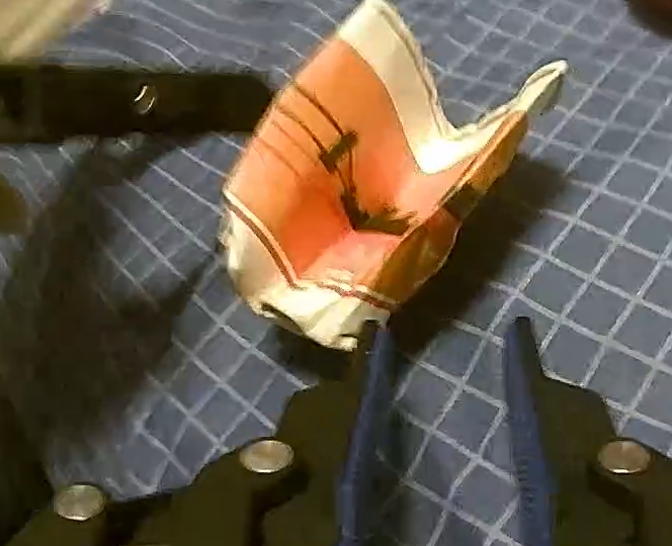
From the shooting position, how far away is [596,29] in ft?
0.651

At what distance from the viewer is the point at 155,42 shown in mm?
338

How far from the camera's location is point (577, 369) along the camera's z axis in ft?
0.457

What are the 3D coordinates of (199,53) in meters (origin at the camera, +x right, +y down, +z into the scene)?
(-0.075, -0.112, 0.309)

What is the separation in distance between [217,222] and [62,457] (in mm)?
100

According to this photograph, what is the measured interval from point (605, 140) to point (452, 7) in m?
0.105

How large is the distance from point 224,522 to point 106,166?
0.231 m

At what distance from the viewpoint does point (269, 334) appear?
0.184m

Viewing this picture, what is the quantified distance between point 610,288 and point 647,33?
0.344 feet

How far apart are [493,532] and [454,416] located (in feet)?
0.100

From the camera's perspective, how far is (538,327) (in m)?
0.150

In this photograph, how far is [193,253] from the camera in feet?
0.710

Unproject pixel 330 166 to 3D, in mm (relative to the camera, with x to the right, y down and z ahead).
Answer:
(-2, -26, 150)

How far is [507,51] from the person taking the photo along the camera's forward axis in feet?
0.693

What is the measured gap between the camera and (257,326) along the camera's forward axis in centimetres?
18.7

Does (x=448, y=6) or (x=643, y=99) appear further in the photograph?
(x=448, y=6)

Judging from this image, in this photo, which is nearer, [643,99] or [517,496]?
[517,496]

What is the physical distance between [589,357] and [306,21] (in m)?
0.211

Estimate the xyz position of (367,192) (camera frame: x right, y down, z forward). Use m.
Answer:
(0.008, -0.020, 0.155)

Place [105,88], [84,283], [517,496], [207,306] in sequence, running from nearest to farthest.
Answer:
[517,496]
[105,88]
[207,306]
[84,283]

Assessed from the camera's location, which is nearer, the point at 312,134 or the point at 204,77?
the point at 312,134

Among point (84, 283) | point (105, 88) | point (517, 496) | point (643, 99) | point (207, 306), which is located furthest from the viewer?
point (84, 283)

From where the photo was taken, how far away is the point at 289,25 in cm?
28.3
